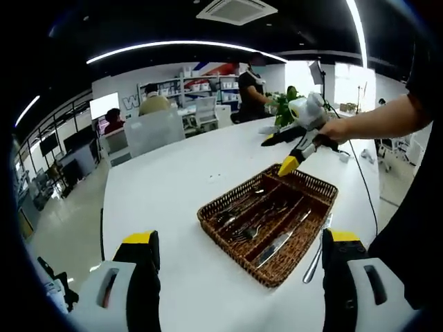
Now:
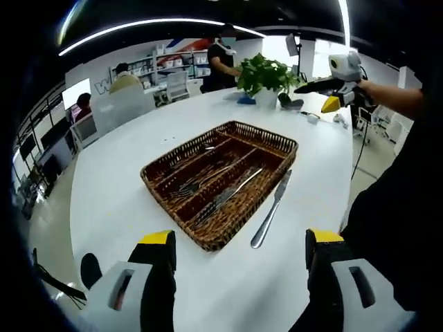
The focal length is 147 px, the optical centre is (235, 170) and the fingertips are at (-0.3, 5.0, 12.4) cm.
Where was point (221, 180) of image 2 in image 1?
[275, 225]
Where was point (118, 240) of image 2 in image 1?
[180, 275]
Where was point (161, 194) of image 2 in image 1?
[224, 238]
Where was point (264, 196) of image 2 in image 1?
[312, 239]
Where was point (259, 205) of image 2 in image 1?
[308, 247]
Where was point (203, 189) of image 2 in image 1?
[261, 234]
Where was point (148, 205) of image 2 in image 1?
[204, 244]
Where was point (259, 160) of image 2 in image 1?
[306, 206]
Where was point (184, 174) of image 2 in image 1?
[242, 219]
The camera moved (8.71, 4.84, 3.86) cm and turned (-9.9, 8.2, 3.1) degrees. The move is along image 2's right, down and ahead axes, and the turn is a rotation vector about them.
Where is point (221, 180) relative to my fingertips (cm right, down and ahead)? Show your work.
Same point in image 1: (275, 225)
Lens distortion: too large to triangulate
Depth by eye: about 29.4 cm
Right of the camera = (x - centre x) * depth / focal length = (221 - 235) * 29.4 / 147 = -2.8 cm
Down from the camera = (y - centre y) * depth / focal length = (180 - 170) * 29.4 / 147 = 2.0 cm
Offset = (right, down, depth) - fingertips = (-2.8, 2.0, 29.4) - (-0.3, 5.0, 12.4) = (-2.5, -3.0, 17.0) cm
If I closed now, would that point be between the fingertips? no
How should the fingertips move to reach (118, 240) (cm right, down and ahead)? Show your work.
Same point in image 1: (180, 275)
Lens distortion: too large to triangulate
Depth by eye: about 20.3 cm
Right of the camera: about -24.2 cm
Down from the camera: about 14.4 cm
Offset = (right, down, depth) - fingertips = (-24.2, 14.4, 20.3) - (-0.3, 5.0, 12.4) = (-23.9, 9.4, 7.9) cm
If I closed now, would that point be between the fingertips? no
